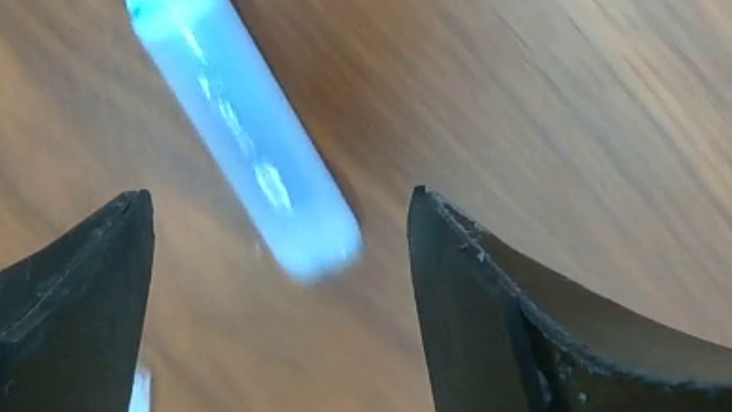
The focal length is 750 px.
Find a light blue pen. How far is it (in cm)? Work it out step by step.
Location: (233, 131)
Edge pixels: (186, 112), (268, 65)
Size in the image = sqrt((268 - 186)^2 + (112 - 65)^2) = 95 px
True size ≈ 2.3 cm
Distance = focal length * true size / size in the image = 750 * 2.3 / 95 = 18.2 cm
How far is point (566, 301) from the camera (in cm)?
8.8
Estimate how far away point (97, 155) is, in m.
0.200
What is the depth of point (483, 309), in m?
0.091
